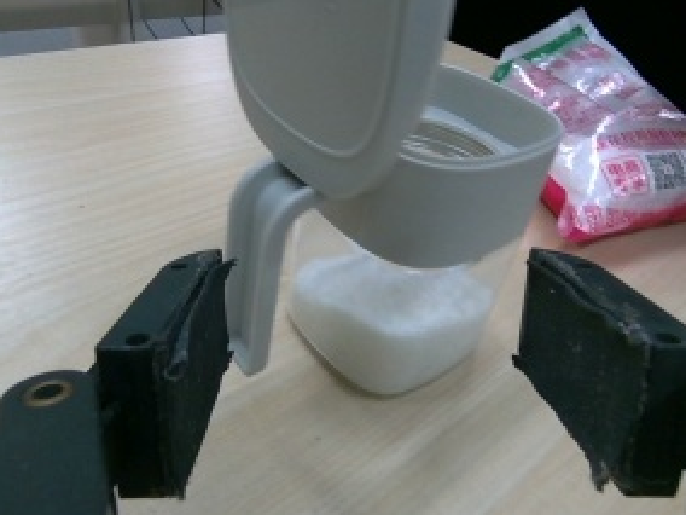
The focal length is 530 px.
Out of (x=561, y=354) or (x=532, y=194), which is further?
(x=532, y=194)

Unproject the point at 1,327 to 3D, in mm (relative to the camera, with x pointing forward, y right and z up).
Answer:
(207, -137, -28)

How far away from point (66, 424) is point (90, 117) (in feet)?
1.150

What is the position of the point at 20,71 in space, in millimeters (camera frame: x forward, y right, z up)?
(408, -258, 149)

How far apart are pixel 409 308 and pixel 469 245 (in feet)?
0.109

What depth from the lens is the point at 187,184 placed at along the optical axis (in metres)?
0.305

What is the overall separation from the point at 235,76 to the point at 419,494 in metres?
0.146

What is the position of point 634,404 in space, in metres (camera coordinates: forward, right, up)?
(0.073, 0.040, -0.020)

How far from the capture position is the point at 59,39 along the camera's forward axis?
1.744 m

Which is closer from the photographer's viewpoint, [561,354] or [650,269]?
[561,354]

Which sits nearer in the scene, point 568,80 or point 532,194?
point 532,194

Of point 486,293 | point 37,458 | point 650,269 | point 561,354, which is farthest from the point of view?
point 650,269

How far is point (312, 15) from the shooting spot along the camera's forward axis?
0.116 m

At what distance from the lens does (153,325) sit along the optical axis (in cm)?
7.4

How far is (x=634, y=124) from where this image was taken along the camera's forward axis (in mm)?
311

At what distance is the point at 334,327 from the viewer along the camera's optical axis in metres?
0.195

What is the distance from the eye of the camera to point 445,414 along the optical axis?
0.660 feet

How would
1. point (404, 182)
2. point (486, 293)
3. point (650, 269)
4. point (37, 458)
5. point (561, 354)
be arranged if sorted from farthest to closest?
point (650, 269), point (486, 293), point (404, 182), point (561, 354), point (37, 458)

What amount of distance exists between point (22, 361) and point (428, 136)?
176mm

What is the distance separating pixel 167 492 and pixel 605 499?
16.6 cm

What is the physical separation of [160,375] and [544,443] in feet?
0.557

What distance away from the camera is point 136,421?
71mm

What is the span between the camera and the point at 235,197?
0.153 m
